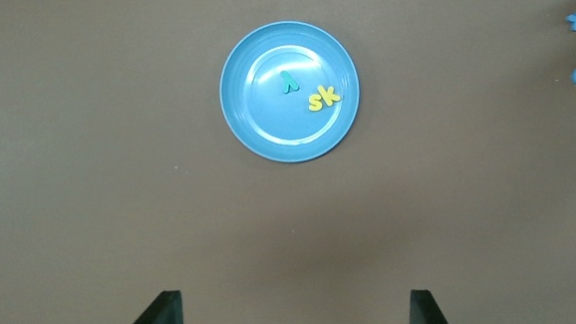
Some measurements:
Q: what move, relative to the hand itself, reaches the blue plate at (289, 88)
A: left: 0.037 m, up: 0.121 m, forward: 0.408 m
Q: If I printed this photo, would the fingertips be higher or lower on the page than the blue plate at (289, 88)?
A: lower
